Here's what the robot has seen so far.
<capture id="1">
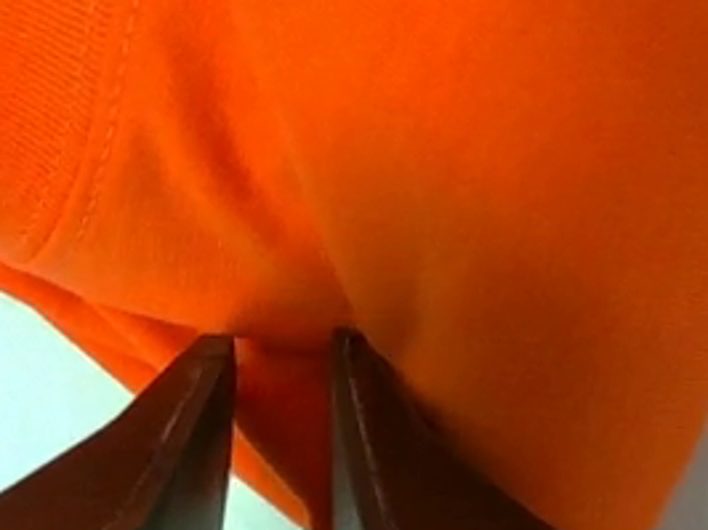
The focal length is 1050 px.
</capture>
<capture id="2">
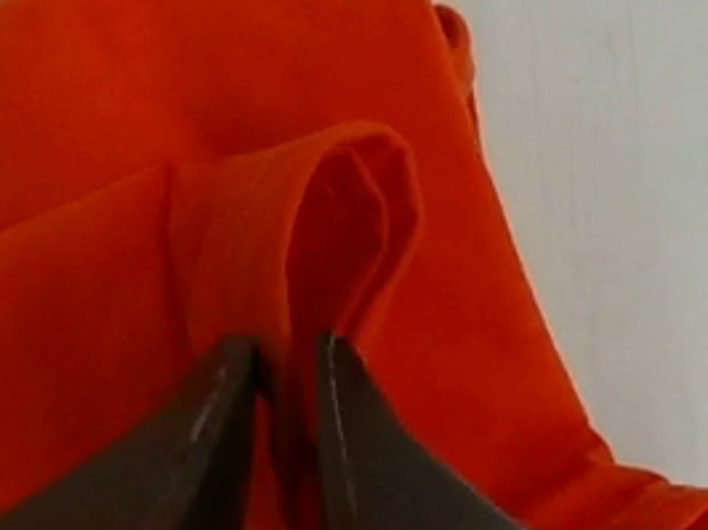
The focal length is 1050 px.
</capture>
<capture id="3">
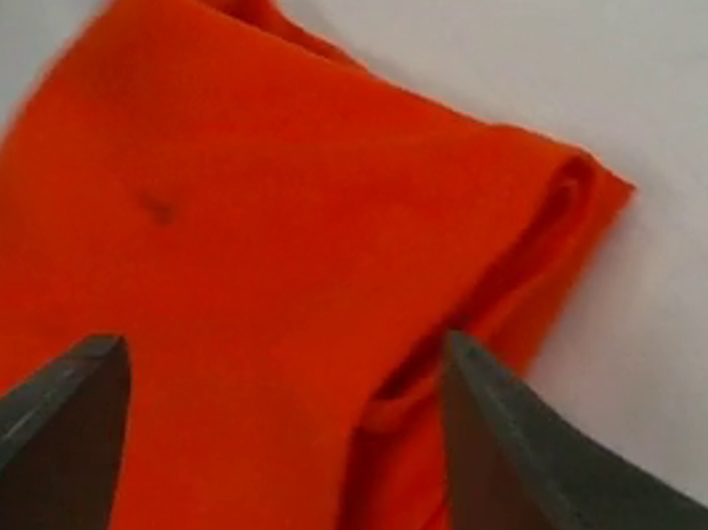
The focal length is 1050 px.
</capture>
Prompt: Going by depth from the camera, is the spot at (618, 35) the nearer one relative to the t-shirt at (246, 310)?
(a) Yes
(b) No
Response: b

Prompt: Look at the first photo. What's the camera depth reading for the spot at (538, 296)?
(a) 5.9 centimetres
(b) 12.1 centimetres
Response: b

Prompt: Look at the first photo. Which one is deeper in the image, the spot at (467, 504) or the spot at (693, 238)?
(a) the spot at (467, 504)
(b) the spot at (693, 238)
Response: b

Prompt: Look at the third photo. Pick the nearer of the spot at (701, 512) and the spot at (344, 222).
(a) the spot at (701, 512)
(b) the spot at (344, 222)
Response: a

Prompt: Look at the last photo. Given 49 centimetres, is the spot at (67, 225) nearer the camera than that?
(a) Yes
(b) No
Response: a

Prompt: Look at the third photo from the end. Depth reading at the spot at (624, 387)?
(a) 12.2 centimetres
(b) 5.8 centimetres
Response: a

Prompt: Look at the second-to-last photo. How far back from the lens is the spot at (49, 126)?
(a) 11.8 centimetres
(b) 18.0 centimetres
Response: b

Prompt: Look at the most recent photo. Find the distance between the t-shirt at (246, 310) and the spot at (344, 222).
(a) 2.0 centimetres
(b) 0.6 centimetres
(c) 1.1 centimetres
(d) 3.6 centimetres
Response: d

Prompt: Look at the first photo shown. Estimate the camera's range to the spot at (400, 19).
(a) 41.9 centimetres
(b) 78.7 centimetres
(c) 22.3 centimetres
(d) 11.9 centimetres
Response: d

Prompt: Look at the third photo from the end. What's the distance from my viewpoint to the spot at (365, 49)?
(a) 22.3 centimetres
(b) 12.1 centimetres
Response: b

